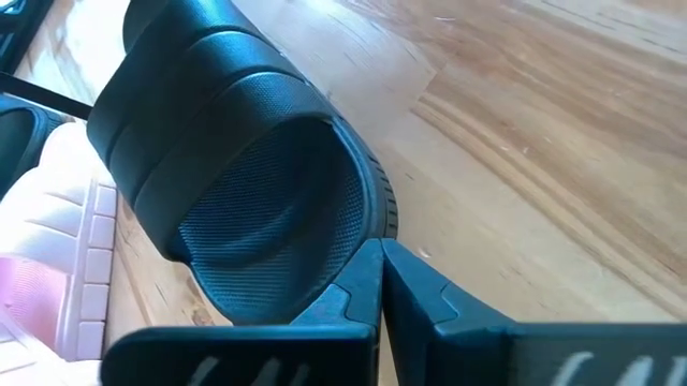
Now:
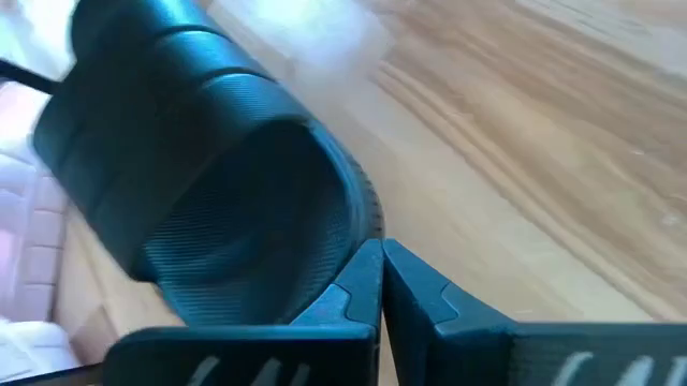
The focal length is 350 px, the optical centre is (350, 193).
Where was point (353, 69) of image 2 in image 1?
[393, 101]
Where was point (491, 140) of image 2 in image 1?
[551, 177]
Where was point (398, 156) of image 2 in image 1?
[448, 193]
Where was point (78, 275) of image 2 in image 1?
[125, 311]
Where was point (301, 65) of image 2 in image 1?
[337, 98]
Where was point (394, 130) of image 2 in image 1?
[441, 166]
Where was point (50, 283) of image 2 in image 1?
[100, 319]
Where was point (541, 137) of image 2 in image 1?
[611, 173]
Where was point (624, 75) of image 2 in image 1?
out of view
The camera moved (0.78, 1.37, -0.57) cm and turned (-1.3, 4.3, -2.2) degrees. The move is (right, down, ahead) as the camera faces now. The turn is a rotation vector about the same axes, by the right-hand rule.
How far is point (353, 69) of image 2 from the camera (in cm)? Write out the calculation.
In image 1: (393, 101)
Lens distortion: small
With the camera's turn undone = (393, 101) rotated by (1.3, -4.3, 2.2) degrees = (370, 94)
Parallax in y = 94 - 69 = 25 px
Pixels from centre = 94 - 193 = -99 px
Depth = (focal length · move down - pixels from centre · move ahead) / parallax = (350 · 1.37 - (-99) · (-0.57)) / 25 = (479.5 - 56.43) / 25 = 423.07 / 25 = 16.9 cm
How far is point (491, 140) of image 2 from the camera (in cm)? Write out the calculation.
In image 1: (551, 177)
Lens distortion: small
With the camera's turn undone = (551, 177) rotated by (1.3, -4.3, 2.2) degrees = (518, 177)
Parallax in y = 177 - 140 = 37 px
Pixels from centre = 177 - 193 = -16 px
Depth = (focal length · move down - pixels from centre · move ahead) / parallax = (350 · 1.37 - (-16) · (-0.57)) / 37 = (479.5 - 9.12) / 37 = 470.38 / 37 = 12.7 cm
